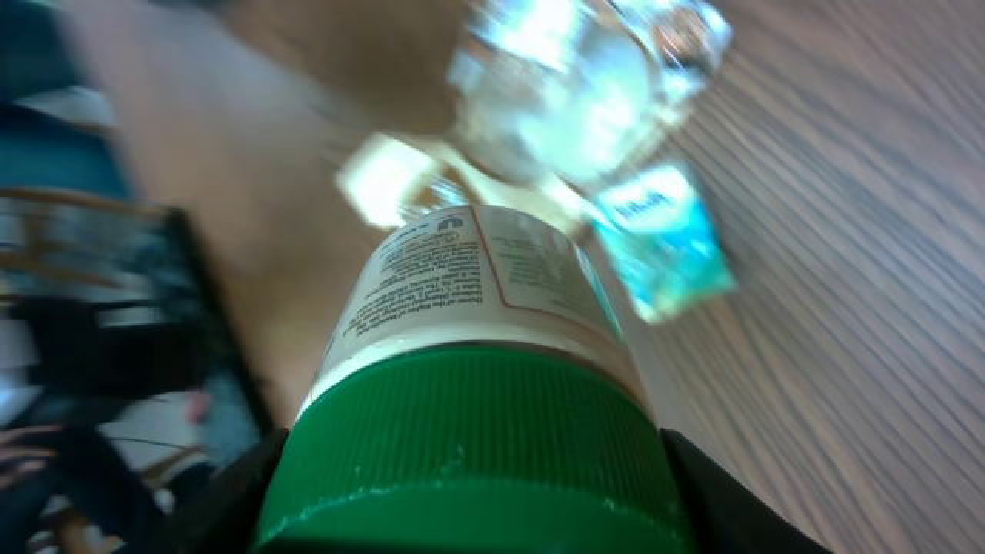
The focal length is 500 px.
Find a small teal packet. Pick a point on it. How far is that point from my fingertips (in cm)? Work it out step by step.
Where the fingertips would meet: pixel (487, 457), depth ≈ 9.5 cm
Small teal packet: pixel (654, 230), depth ≈ 25.4 cm
Ahead = object depth − fingertip depth = 25.4 − 9.5 = 15.9 cm
Right of the fingertips ≈ 8.5 cm
Down from the fingertips ≈ -5.8 cm
Straight-line distance = √(ahead² + right² + down²) = √(15.9² + 8.5² + (-5.8)²) = 18.9 cm
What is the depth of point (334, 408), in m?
0.077
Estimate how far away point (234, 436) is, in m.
0.439
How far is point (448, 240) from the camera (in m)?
0.107
